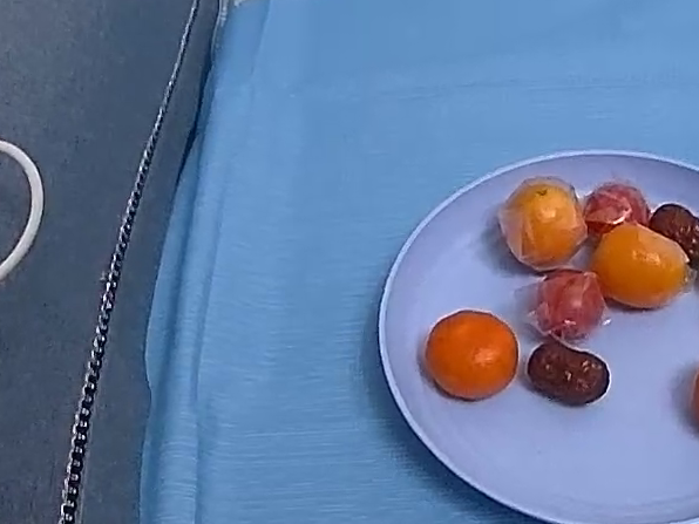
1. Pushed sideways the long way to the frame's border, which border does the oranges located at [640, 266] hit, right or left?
Left.
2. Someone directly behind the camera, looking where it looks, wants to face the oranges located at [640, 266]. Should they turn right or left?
Right.
